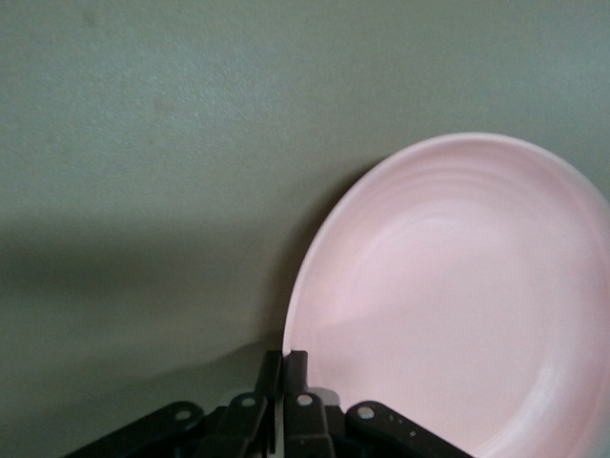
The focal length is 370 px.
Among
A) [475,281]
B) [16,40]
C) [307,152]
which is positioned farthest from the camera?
[475,281]

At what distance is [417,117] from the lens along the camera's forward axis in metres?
0.19

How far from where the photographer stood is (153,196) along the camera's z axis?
0.15 m

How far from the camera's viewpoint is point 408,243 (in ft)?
0.62

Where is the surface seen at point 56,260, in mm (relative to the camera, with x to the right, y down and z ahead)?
(-93, 10, 135)

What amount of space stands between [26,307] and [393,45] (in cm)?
19.4

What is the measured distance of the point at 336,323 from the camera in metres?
0.18

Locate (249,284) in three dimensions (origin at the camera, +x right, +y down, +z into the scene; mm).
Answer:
(-26, 23, 166)

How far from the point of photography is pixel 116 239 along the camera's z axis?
14.3 cm

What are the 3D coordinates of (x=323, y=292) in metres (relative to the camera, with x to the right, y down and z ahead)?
(0.007, 0.028, 0.174)

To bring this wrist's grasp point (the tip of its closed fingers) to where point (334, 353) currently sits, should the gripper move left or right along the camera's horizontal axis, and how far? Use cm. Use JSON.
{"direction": "right", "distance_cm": 2.3}

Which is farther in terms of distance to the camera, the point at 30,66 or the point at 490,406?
the point at 490,406

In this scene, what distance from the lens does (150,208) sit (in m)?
0.15

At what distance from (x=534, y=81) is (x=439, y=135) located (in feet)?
0.27

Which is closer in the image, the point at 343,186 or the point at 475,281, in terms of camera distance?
the point at 343,186

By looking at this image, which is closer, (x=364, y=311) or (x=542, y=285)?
(x=364, y=311)

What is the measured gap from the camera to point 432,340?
0.20 meters

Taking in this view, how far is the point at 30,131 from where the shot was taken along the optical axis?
0.417ft

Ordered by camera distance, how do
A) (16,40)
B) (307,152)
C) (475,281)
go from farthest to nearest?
(475,281), (307,152), (16,40)

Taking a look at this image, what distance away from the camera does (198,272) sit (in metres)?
0.16

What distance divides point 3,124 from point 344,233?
13.5cm

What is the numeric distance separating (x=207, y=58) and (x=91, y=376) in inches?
5.30

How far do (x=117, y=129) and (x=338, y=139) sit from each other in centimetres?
9.4

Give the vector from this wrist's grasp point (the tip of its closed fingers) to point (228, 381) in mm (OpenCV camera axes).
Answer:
(-26, 5, 4)

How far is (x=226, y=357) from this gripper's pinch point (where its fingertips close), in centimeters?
2.7

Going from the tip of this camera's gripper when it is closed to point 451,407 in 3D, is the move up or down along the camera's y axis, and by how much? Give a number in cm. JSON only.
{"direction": "down", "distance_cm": 3.5}
